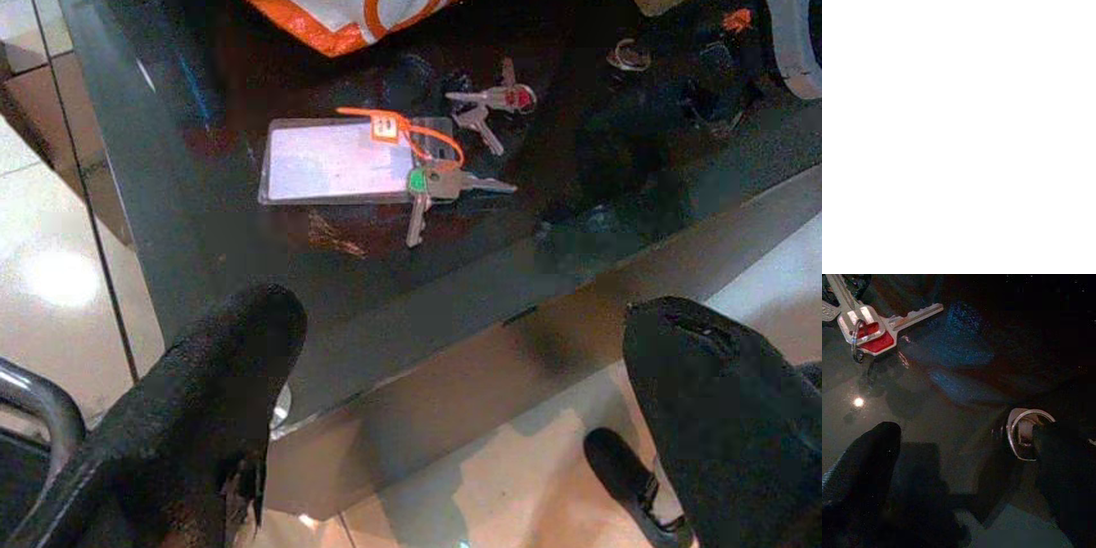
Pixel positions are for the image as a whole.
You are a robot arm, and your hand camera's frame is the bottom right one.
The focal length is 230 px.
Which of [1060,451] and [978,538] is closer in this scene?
[1060,451]

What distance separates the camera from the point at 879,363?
0.416 ft

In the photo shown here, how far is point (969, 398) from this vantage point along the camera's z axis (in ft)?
0.419

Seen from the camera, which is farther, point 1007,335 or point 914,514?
point 1007,335

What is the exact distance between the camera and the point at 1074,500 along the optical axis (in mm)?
76

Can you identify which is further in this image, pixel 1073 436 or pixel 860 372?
pixel 860 372

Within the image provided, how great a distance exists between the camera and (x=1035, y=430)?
0.304ft

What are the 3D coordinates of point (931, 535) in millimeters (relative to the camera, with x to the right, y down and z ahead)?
(-12, 54, 99)

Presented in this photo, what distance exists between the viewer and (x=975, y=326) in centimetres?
14.0

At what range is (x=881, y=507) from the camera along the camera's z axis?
78 millimetres

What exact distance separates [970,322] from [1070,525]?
0.115 meters

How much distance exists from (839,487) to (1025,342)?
0.414 ft

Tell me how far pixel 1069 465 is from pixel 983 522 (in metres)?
0.056

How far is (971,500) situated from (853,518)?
0.199 feet

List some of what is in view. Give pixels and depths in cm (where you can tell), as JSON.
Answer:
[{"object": "red-capped keys", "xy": [872, 335], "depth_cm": 10.8}, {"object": "small silver ring", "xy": [1022, 433]}]

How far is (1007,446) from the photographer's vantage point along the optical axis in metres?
0.124

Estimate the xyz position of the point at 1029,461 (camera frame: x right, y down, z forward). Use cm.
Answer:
(3.8, 2.7, 12.5)

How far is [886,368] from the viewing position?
0.127 m
